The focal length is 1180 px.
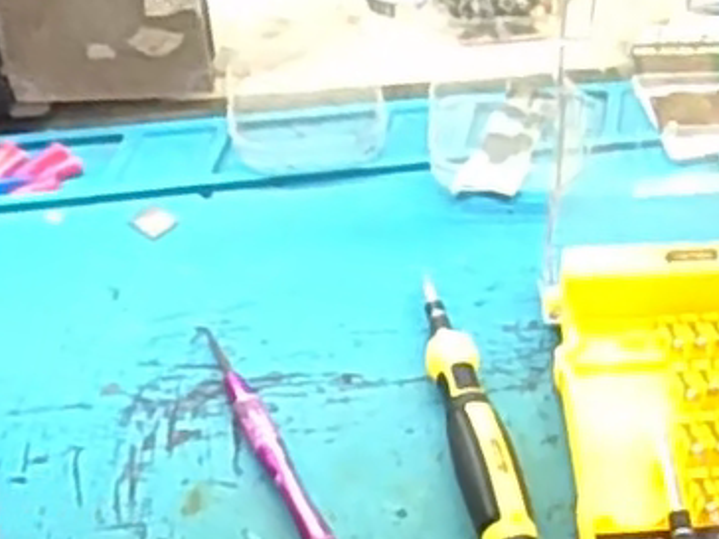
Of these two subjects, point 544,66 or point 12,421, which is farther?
point 544,66

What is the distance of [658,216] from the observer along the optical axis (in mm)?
467

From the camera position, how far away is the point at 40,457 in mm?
411

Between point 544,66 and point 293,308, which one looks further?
point 544,66

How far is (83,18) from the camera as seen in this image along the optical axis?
0.497 m

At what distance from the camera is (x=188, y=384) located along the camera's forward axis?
42.5cm

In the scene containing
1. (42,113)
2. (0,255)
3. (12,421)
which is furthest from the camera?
(42,113)

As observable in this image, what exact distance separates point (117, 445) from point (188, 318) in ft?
0.182

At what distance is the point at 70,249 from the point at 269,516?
0.144 metres

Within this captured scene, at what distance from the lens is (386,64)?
0.534 m

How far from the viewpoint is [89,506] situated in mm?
396

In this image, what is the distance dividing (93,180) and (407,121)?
126 millimetres

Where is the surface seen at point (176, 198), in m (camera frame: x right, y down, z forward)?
(-0.070, -0.029, 0.485)

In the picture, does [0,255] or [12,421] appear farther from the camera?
[0,255]

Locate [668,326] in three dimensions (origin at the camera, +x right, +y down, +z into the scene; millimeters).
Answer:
(109, 21, 407)

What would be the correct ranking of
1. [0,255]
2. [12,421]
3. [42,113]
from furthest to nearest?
[42,113] → [0,255] → [12,421]

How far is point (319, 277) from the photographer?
453 mm

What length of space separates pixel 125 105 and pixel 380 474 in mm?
215

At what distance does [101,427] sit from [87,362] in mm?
29

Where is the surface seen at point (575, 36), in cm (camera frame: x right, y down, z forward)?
(10.1, -11.0, 54.3)

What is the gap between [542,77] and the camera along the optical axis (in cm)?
52.2

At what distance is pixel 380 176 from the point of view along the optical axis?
1.576ft

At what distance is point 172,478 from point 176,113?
178 mm
